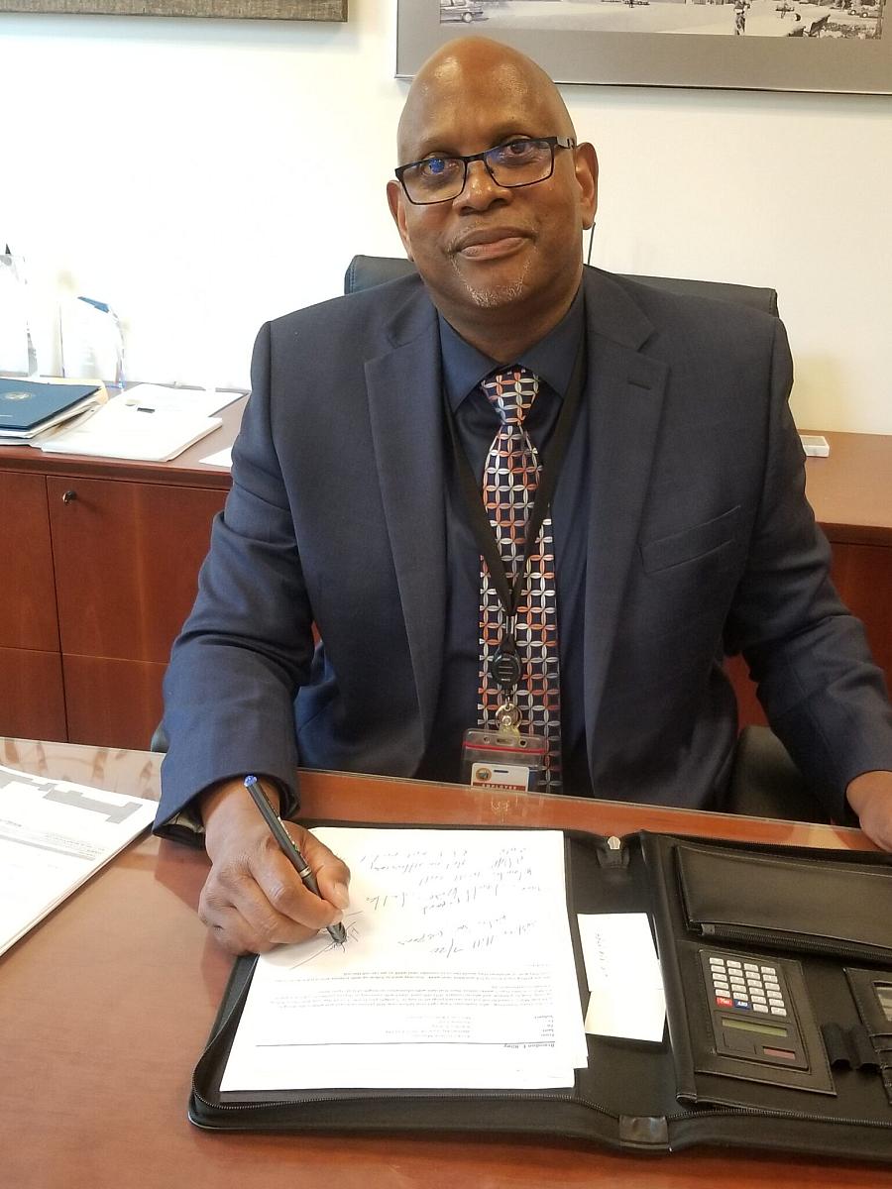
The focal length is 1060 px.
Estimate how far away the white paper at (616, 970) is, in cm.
83.3
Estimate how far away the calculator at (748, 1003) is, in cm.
77.5
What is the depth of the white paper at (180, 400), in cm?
263.3
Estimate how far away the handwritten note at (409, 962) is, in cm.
82.9
